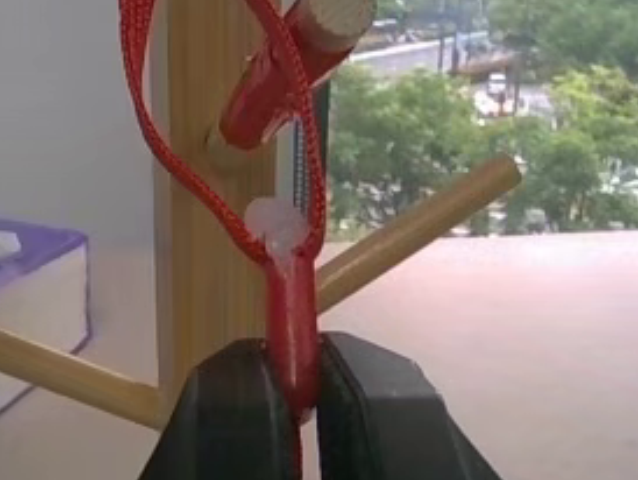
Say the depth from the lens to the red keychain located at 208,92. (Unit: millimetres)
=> Its depth is about 163 millimetres.
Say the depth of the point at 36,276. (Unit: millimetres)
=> Its depth is about 410 millimetres.
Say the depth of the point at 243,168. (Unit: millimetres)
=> Its depth is about 167 millimetres.
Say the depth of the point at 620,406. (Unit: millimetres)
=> Its depth is about 463 millimetres.
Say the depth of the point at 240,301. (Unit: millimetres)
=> Its depth is about 177 millimetres.
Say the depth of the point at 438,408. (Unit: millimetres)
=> Its depth is about 81 millimetres.
